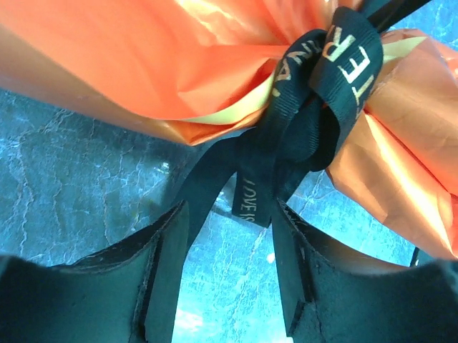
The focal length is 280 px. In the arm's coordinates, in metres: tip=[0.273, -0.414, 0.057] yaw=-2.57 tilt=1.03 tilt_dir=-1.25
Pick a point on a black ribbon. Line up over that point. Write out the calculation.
Black ribbon: at (328, 71)
Spot straight below the gripper: (213, 206)
Error right in the image: about 0.005 m
Error up in the image: about 0.044 m
Image right, in the arm's axes = (cos(yaw), sin(yaw)) = (cos(-2.57), sin(-2.57)) = (-0.841, -0.541)
Image up, in the arm's axes = (-sin(yaw), cos(yaw)) = (0.541, -0.841)
Move = error right * image right + error up * image up = 0.005 * (-0.841, -0.541) + 0.044 * (0.541, -0.841) = (0.020, -0.040) m
New position = tip + move = (0.273, -0.414) + (0.020, -0.040) = (0.293, -0.454) m
Distance to move = sqrt(0.020^2 + (-0.040)^2) = 0.045 m
Lined up already (within 0.02 m)? 0.045 >= 0.02, so no
